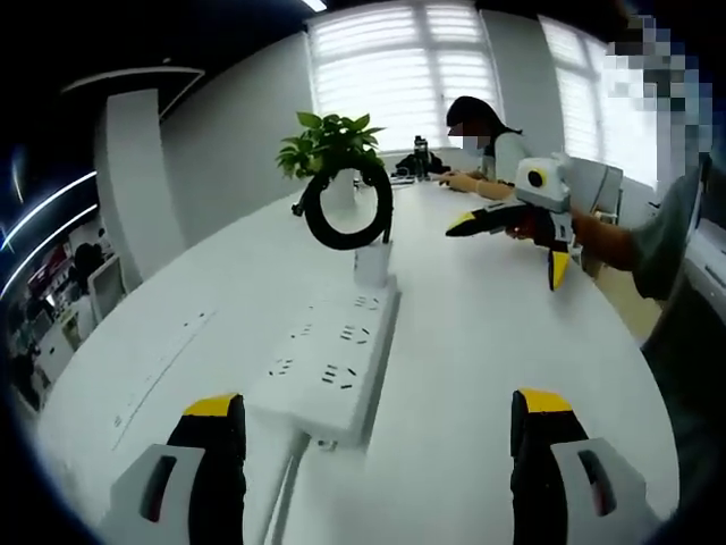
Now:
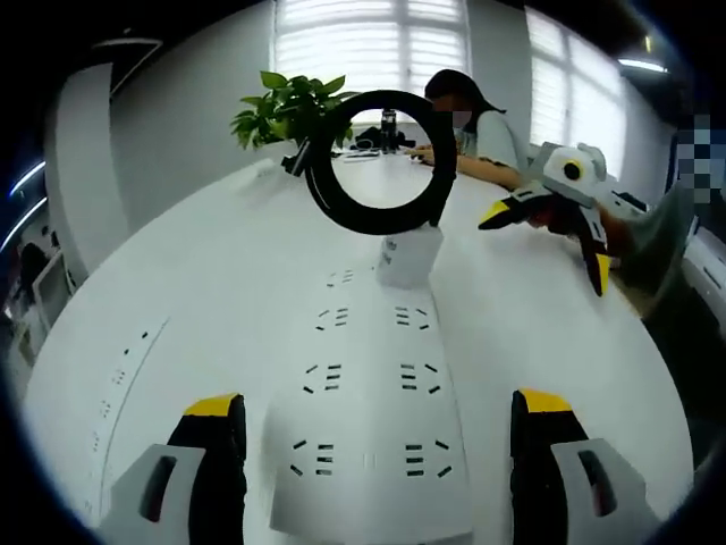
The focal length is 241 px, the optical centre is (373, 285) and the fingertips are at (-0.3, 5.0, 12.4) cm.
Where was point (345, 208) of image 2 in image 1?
[327, 232]
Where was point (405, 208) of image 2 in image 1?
[367, 230]
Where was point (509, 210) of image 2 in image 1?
[476, 219]
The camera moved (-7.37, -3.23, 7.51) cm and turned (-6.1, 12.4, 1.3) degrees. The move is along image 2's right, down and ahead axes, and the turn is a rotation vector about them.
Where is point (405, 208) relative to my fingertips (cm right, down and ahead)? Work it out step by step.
Match in image 1: (367, 230)
Lens distortion: small
Corrected for the turn = (367, 230) rotated by (6.1, -12.4, -1.3) degrees = (311, 201)
Shift in x = 311 - 405 = -94 px
Pixels from centre = 311 - 373 = -62 px
Depth = (focal length · move right - pixels from centre · move ahead) / shift = (241 · (-7.37) - (-62) · 7.51) / (-94) = (-1776.17 - (-465.62)) / (-94) = -1310.55 / (-94) = 13.9 cm
Right of the camera ≈ 2.0 cm
Down from the camera ≈ -4.6 cm
Offset = (right, down, depth) - fingertips = (2.0, -4.6, 13.9) - (-0.3, 5.0, 12.4) = (2.3, -9.6, 1.5) cm
Is that point where the fingertips would close? no
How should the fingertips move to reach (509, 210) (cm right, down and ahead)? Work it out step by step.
Match in image 1: (476, 219)
Lens distortion: too large to triangulate
Depth ≈ 25.0 cm
Right of the camera ≈ 16.7 cm
Down from the camera ≈ -9.1 cm
Offset = (right, down, depth) - fingertips = (16.7, -9.1, 25.0) - (-0.3, 5.0, 12.4) = (17.0, -14.1, 12.6) cm
Is that point where the fingertips would close? no
